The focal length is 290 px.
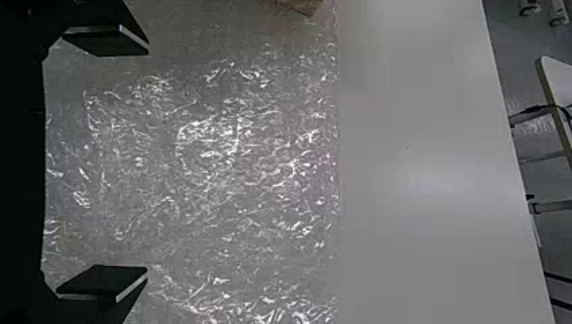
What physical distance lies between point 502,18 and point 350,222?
3.101 m

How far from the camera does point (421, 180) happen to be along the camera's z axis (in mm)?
269

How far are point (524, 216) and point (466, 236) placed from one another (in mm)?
113

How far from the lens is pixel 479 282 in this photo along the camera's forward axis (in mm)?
267

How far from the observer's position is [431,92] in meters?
0.312

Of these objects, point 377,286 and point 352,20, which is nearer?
point 377,286

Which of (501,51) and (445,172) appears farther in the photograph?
(501,51)

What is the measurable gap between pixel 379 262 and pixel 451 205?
108mm

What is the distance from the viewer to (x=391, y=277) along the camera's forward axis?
0.734 feet

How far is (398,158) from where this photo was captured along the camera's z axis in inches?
10.35

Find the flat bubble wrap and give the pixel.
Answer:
(230, 155)

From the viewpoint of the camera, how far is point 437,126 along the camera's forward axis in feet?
0.990

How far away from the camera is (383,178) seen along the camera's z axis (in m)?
0.248

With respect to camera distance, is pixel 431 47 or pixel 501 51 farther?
pixel 501 51

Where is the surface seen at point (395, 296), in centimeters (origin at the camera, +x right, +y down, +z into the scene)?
(8.0, 10.3, 22.1)

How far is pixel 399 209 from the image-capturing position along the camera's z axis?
247 millimetres

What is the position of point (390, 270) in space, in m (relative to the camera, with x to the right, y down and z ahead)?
(0.077, 0.085, 0.225)

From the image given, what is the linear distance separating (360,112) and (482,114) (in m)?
0.188
